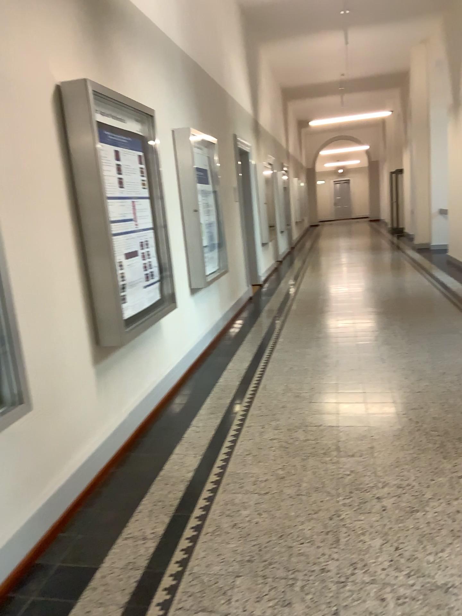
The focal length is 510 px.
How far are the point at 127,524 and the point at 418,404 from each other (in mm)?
2120

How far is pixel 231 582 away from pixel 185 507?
1.92 ft

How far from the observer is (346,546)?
2195 mm

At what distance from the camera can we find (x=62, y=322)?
8.79ft

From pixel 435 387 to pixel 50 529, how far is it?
109 inches

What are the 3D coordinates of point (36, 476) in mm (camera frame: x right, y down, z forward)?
(-911, 792, 2387)

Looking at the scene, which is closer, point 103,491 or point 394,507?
point 394,507

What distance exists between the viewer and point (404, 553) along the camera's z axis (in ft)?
6.97

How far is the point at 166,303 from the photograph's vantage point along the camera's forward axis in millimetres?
4109

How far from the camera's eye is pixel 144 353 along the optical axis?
150 inches

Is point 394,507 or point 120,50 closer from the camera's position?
point 394,507

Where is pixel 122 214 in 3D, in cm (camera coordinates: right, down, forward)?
(-71, -60, 333)

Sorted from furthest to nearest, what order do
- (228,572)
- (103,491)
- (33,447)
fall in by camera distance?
(103,491) → (33,447) → (228,572)

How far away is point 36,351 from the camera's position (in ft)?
7.99

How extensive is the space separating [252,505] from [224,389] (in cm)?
165

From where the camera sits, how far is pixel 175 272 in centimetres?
439

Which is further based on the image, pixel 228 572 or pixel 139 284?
pixel 139 284

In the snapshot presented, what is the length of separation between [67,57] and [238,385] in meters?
2.64

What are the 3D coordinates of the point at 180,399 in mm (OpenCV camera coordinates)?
(-410, 743, 4090)

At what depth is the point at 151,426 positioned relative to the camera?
3600 mm

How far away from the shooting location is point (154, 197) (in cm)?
388

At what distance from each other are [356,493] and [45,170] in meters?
2.26

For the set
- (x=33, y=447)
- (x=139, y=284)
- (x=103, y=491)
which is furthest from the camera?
(x=139, y=284)
